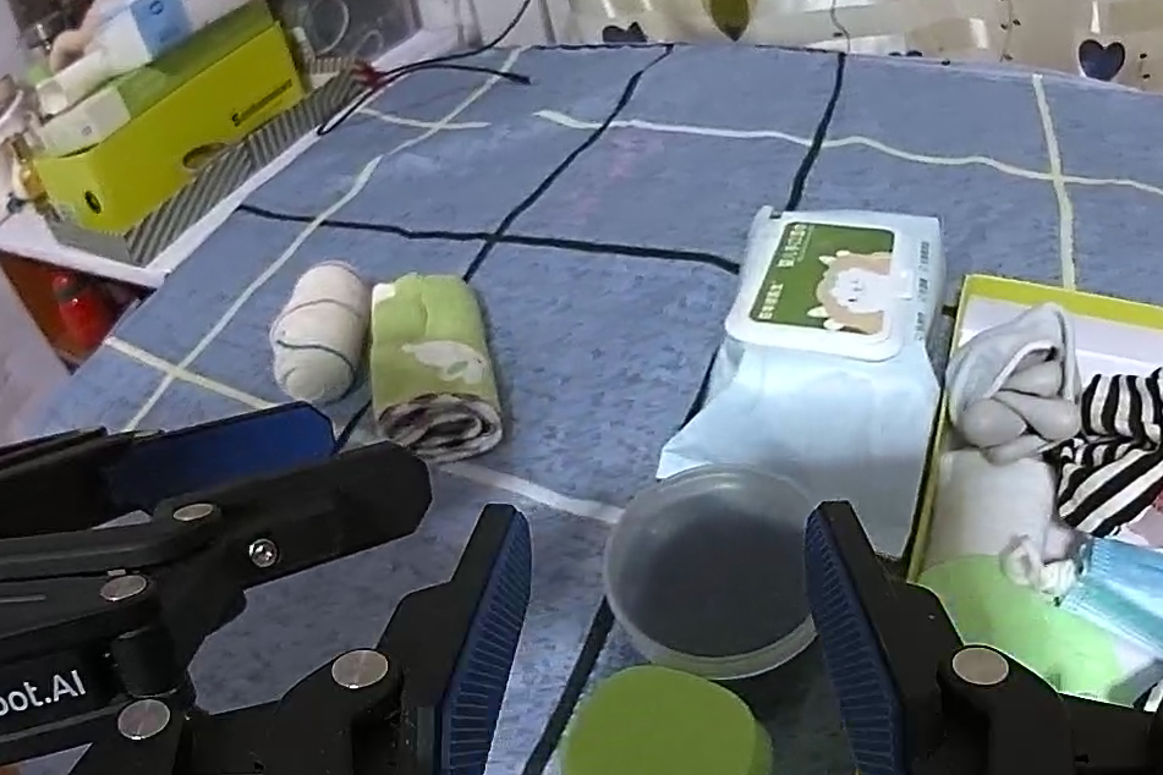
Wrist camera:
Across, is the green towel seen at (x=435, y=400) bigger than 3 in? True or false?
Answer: False
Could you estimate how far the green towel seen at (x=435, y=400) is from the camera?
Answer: Around 12.2 in
